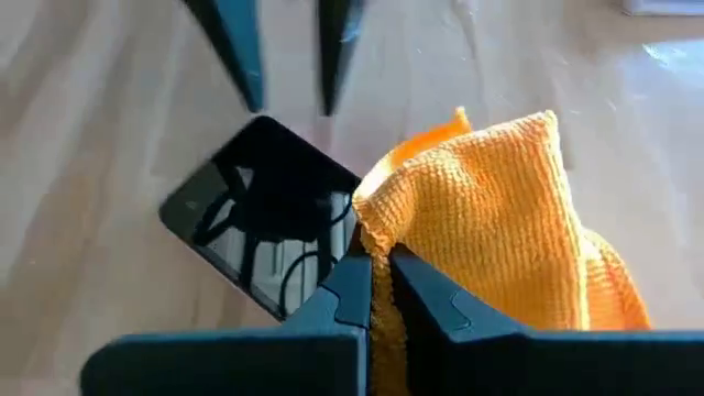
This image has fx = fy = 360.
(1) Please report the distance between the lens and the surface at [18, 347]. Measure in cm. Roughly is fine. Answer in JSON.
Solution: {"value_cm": 14}
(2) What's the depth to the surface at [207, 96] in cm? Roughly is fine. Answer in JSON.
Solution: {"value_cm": 19}
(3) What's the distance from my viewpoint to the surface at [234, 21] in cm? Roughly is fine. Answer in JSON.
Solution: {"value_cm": 14}
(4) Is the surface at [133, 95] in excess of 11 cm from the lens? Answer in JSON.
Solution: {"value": true}
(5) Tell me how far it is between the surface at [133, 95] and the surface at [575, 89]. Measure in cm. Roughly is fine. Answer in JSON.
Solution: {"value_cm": 25}
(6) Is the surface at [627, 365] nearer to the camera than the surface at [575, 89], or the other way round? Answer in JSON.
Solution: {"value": "surface at [627, 365]"}
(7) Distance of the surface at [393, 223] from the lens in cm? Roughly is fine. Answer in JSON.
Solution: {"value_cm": 10}
